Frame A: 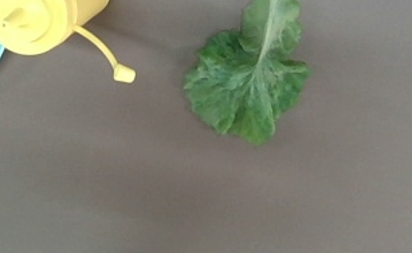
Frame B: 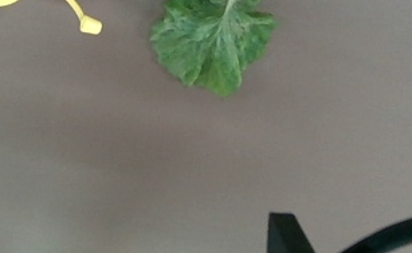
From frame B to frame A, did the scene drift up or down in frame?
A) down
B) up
A
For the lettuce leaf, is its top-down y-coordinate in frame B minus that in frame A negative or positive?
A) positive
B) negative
B
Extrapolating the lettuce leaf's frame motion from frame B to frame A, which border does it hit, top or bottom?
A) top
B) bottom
B
